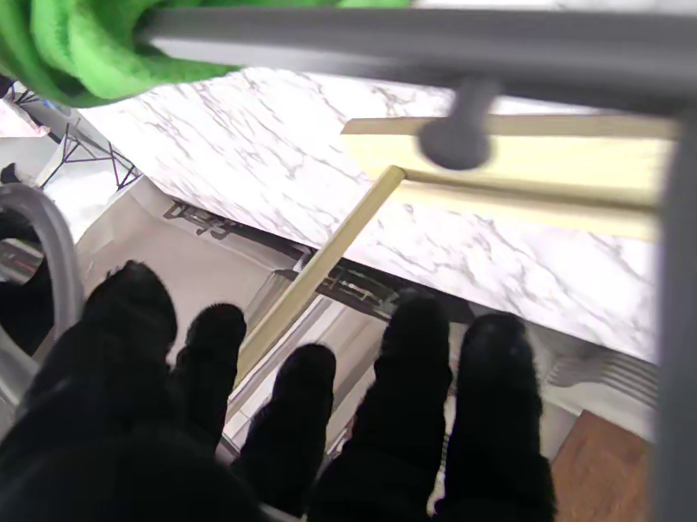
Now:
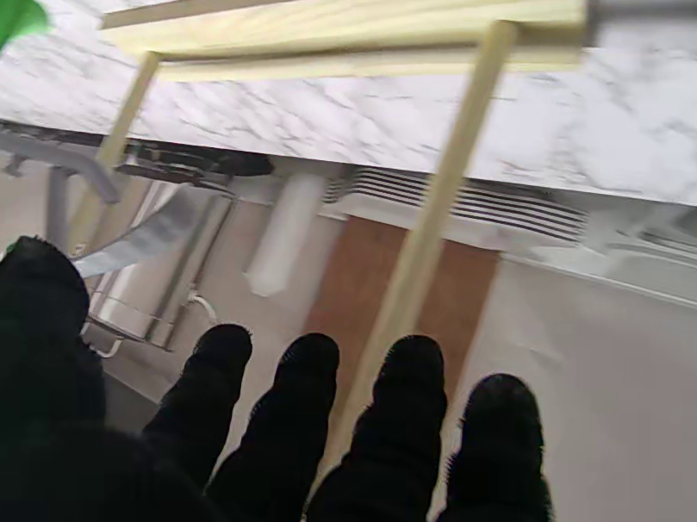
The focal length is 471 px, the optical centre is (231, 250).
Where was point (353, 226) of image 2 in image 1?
[590, 427]
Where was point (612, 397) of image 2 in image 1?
out of view
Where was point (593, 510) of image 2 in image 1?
out of view
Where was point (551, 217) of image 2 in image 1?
out of view
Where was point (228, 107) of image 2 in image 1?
[453, 241]
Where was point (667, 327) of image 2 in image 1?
out of view
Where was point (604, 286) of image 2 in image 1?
out of view
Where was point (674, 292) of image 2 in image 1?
out of view
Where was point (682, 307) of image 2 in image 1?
out of view
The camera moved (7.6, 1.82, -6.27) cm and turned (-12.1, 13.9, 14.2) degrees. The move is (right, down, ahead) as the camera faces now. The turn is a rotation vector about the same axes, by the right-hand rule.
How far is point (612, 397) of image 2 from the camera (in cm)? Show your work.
Same point in image 1: out of view, so can't triangulate
Depth: about 38.6 cm
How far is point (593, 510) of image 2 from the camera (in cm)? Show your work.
Same point in image 1: out of view, so can't triangulate
Depth: about 36.3 cm
